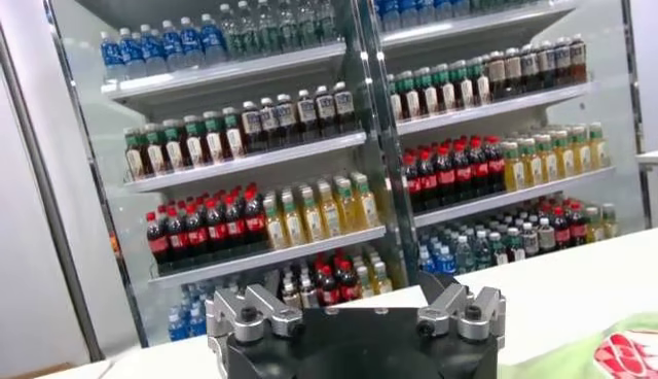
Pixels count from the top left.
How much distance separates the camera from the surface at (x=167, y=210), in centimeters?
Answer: 123.0 centimeters or so.
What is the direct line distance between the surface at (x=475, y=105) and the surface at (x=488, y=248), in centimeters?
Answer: Best guess: 56.3 centimeters.
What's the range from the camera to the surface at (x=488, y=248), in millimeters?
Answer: About 1327 millimeters.
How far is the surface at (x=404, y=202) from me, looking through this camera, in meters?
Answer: 1.187 meters or so.
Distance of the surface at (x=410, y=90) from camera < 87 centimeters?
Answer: No.
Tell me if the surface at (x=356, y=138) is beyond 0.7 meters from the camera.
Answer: Yes.
